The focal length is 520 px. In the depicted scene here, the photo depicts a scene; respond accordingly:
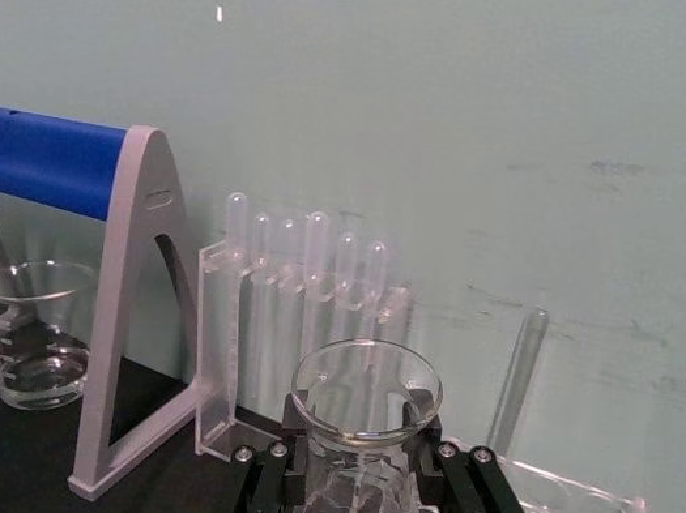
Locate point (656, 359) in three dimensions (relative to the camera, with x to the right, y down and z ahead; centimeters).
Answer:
(20.5, 6.8, 33.8)

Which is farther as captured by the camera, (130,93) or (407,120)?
(130,93)

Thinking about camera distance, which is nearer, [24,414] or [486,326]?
[486,326]

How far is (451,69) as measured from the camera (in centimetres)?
34.2

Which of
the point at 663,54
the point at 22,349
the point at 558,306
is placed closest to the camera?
the point at 663,54

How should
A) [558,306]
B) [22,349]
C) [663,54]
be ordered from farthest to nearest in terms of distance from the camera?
1. [22,349]
2. [558,306]
3. [663,54]

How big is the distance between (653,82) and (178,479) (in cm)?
43.7

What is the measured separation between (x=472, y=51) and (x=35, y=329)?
1.388 ft

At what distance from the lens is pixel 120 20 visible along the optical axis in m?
0.453

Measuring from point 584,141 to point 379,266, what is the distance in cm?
15.1

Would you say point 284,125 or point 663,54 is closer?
point 663,54

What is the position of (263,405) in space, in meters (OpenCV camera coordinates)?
(-0.077, 0.145, 0.501)

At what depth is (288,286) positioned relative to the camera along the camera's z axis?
14.57 inches

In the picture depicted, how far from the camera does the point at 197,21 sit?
41.8 centimetres

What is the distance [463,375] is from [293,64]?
0.274 metres

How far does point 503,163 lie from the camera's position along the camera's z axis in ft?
1.128

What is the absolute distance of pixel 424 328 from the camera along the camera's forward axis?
0.405 m

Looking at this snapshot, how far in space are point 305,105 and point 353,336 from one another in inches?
7.56

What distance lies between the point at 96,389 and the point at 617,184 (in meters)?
0.385

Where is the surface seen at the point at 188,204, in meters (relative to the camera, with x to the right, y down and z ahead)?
(-0.144, -0.049, 0.477)

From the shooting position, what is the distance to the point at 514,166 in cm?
34.1

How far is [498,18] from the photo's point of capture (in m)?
0.321

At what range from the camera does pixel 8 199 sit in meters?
0.596
